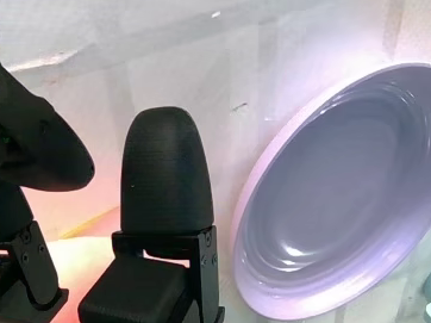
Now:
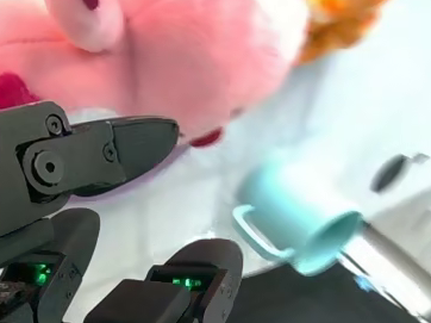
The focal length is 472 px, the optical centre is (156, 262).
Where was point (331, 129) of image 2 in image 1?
out of view
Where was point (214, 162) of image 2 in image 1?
[406, 264]
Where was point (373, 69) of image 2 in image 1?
out of view
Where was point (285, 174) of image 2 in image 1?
out of view
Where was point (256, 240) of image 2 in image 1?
out of view
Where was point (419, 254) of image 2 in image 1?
out of view
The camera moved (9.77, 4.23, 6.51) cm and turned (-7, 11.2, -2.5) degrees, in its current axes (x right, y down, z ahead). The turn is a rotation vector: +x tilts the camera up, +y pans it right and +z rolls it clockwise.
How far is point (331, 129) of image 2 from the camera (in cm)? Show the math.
Same point in image 1: out of view, so can't triangulate
Estimated depth ≈ 47.6 cm
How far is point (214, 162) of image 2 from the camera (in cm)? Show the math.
Same point in image 1: (406, 264)
Lens distortion: small
With the camera's turn undone = (406, 264) rotated by (7, -11.2, 2.5) degrees = (300, 216)
Disparity in x = 300 − 214 = 86 px
Pixels from centre = 300 − 156 = 144 px
Depth = (focal length × move right − pixels from centre × move ahead) / disparity = (472 × 9.77 − 144 × 6.51) / 86 = (4611.44 − 937.44) / 86 = 3674 / 86 = 42.7 cm
